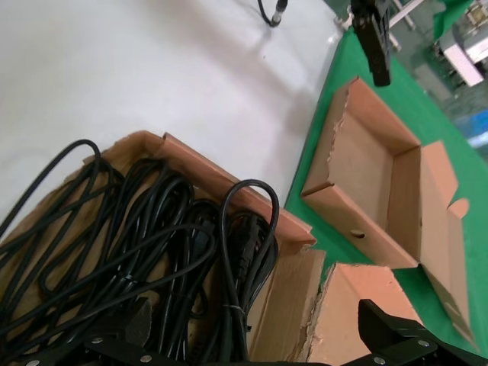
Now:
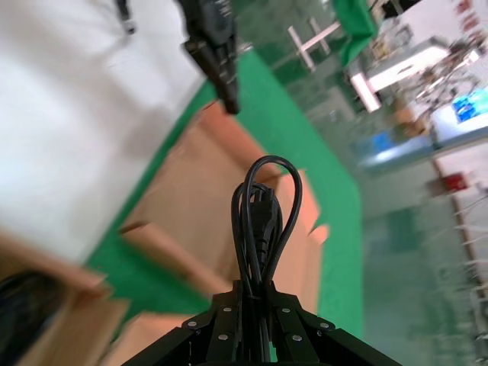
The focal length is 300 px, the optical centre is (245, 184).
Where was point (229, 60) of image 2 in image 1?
[385, 32]
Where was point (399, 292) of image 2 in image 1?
out of view
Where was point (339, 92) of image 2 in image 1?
[429, 70]
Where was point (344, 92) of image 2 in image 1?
[434, 69]
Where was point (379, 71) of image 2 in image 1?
[479, 39]
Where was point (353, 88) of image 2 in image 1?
[447, 62]
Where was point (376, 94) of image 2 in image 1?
[477, 65]
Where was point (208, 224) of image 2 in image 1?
[361, 193]
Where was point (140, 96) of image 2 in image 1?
[288, 81]
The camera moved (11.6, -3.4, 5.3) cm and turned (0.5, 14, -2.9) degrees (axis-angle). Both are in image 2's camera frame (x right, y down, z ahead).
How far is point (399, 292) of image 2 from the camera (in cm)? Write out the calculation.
Match in image 1: out of view, so can't triangulate
Depth: about 287.4 cm
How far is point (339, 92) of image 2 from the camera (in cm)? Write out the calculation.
Match in image 1: (429, 70)
Lens distortion: small
Without the rotation = (429, 70) rotated by (-0.5, -14, 2.9) degrees = (344, 92)
Shift in x = 344 - 339 = 5 px, too small to triangulate
Depth: about 414.7 cm
